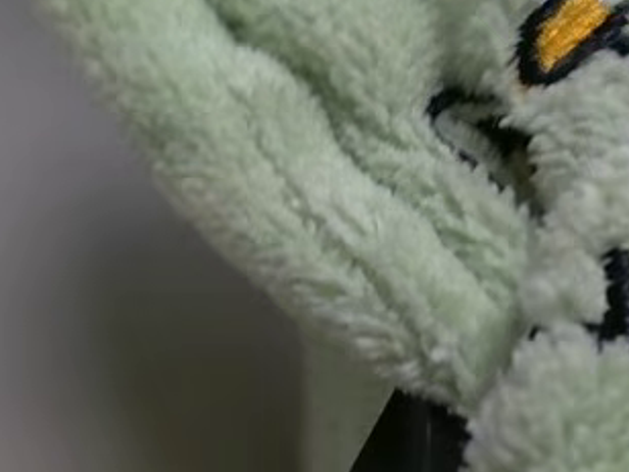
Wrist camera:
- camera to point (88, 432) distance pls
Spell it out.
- thirteen centimetres
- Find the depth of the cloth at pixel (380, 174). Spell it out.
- eight centimetres
